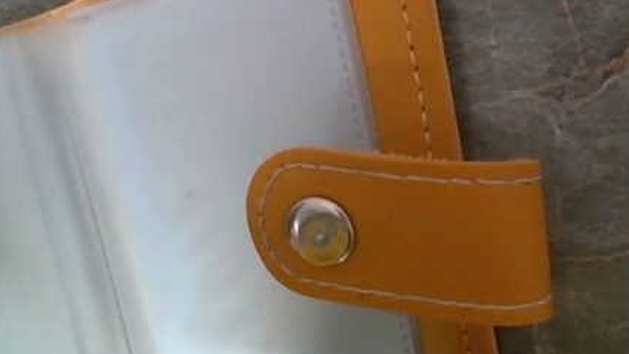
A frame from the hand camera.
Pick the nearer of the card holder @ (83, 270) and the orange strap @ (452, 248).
the orange strap
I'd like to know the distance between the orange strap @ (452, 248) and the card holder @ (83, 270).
~8.0 centimeters
